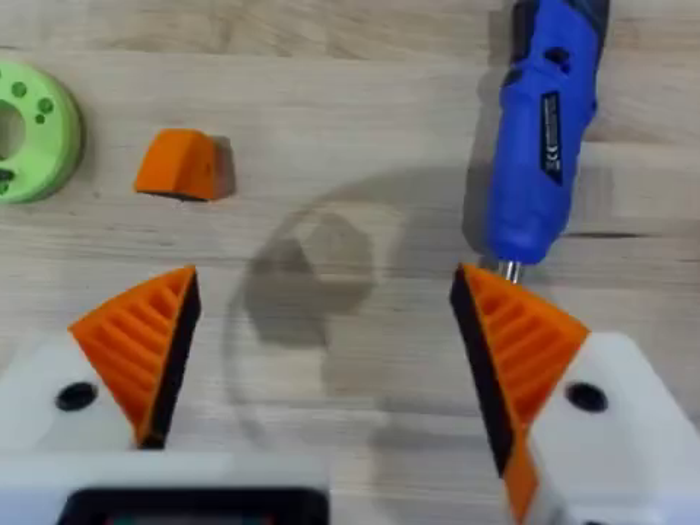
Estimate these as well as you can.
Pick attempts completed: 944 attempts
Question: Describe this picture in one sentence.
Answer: A gripper with orange and white fingers is held over a wooden surface that has a blue power tool, a small orange object and a round green object on it.

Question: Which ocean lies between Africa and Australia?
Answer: The Indian Ocean

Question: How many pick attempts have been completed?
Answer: 944 pick attempts have been completed.

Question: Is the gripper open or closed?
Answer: The gripper is open.

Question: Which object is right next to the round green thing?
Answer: The small orange object

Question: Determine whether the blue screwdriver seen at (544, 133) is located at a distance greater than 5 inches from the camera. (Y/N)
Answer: Y

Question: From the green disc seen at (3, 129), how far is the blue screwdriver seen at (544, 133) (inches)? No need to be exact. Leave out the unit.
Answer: 13

